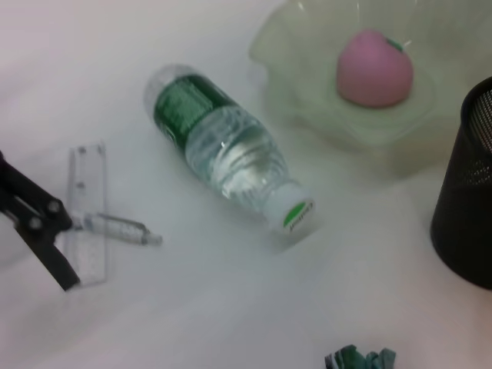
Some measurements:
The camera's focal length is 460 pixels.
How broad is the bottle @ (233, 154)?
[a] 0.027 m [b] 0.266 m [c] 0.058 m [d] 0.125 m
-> c
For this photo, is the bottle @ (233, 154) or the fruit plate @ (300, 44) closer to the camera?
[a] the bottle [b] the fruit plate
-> a
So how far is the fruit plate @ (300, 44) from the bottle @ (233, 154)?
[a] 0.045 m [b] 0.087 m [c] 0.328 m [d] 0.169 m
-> d
